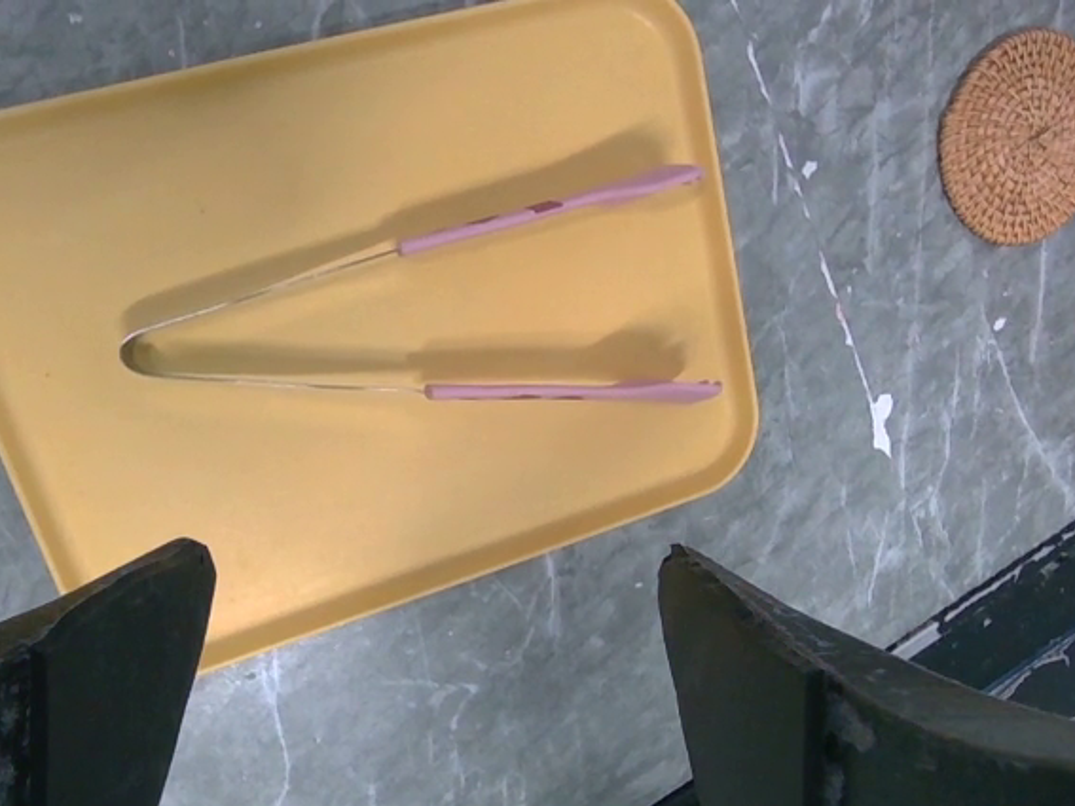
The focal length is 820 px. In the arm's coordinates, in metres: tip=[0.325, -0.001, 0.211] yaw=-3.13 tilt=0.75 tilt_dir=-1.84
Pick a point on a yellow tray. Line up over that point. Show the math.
Yellow tray: at (122, 200)
Going straight down, the gripper lands at: (332, 419)
Offset right in the picture ≈ -0.076 m
Offset up in the picture ≈ 0.084 m
Picture right, in the arm's axes = (cos(yaw), sin(yaw)) = (cos(-3.13), sin(-3.13)) = (-1.000, -0.012)
Picture up, in the arm's axes = (-sin(yaw), cos(yaw)) = (0.012, -1.000)
Move = offset right * picture right + offset up * picture up = -0.076 * (-1.000, -0.012) + 0.084 * (0.012, -1.000) = (0.077, -0.083) m
Target = tip + move = (0.325, -0.001) + (0.077, -0.083) = (0.402, -0.084) m
Distance to move = sqrt(0.077^2 + (-0.083)^2) = 0.113 m
Already lined up (within 0.02 m)? 0.113 >= 0.02, so no
